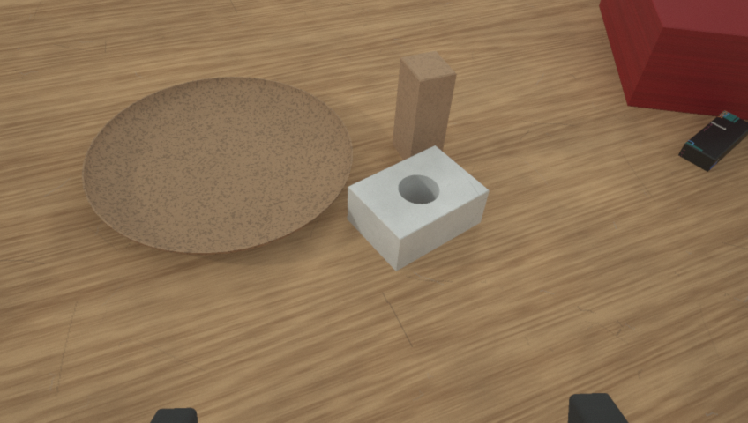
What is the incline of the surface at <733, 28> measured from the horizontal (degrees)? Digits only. 0
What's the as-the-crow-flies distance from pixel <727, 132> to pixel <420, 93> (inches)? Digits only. 10
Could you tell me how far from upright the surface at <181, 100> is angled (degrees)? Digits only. 65
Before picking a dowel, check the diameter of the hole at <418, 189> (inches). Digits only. 1
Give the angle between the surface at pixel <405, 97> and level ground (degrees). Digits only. 90
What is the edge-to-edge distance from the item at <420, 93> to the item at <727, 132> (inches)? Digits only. 7
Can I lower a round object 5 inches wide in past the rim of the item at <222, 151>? Yes.
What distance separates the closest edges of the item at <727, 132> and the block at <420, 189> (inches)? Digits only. 7
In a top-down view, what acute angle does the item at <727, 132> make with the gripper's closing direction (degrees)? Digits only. 40
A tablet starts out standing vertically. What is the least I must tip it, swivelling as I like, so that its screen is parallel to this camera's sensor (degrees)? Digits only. 47
